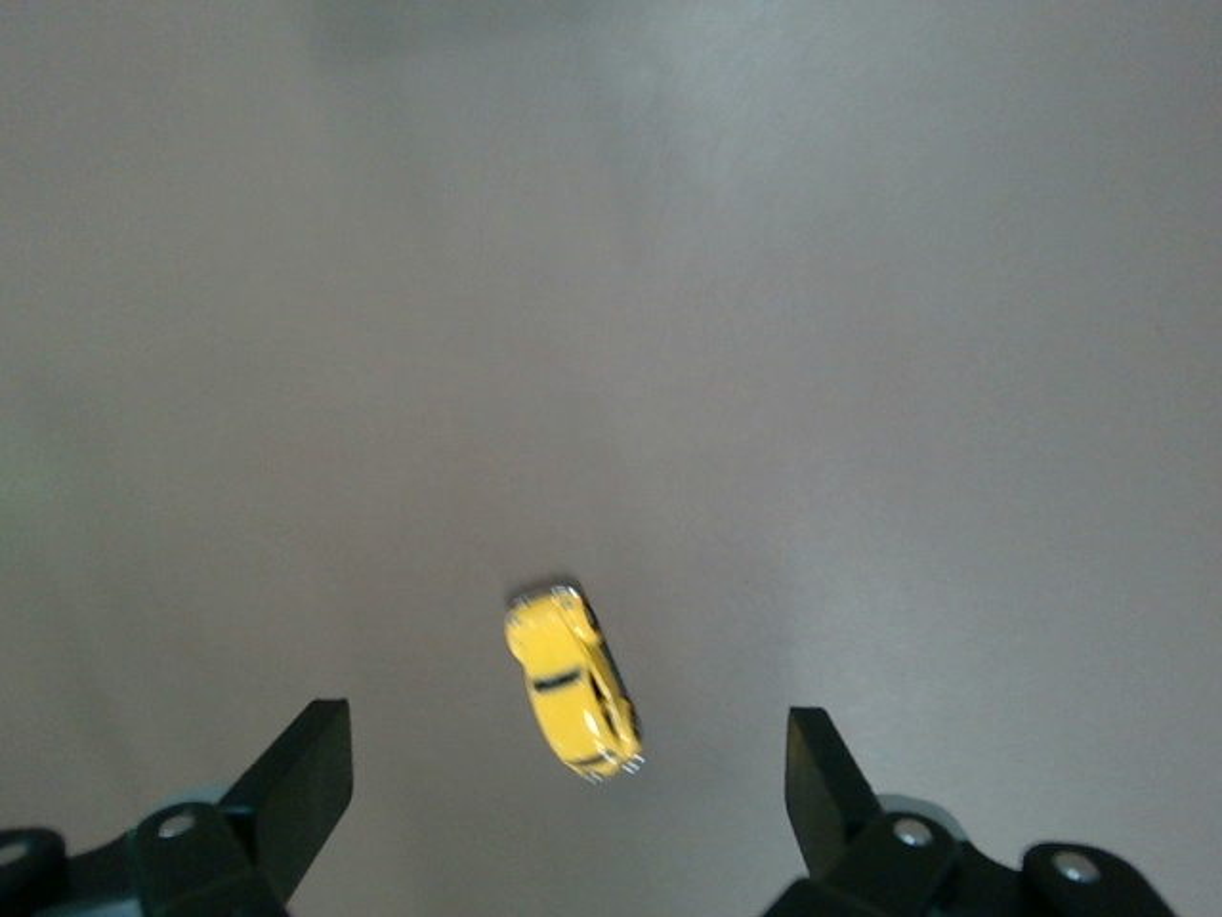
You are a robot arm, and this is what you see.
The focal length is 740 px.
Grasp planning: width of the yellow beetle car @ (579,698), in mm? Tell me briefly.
The width of the yellow beetle car @ (579,698) is 51mm.

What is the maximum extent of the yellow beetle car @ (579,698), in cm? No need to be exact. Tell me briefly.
Measured along its longest side, the yellow beetle car @ (579,698) is about 11cm.

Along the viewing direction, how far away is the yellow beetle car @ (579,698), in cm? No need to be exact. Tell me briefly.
From the lens, the yellow beetle car @ (579,698) is about 39cm away.

